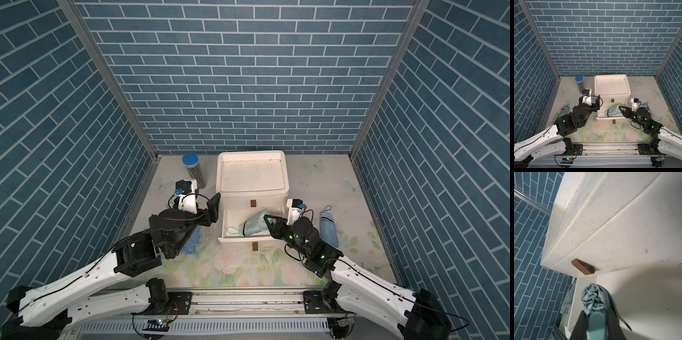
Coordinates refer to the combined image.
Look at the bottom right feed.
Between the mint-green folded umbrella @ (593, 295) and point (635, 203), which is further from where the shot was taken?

The mint-green folded umbrella @ (593, 295).

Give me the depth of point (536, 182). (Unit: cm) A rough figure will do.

58 centimeters.

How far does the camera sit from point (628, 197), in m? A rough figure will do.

0.06 meters.

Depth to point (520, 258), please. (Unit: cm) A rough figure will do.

59 centimeters.

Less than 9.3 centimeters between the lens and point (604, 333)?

Yes.

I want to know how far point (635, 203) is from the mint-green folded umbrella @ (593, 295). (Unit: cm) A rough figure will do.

7 centimeters.

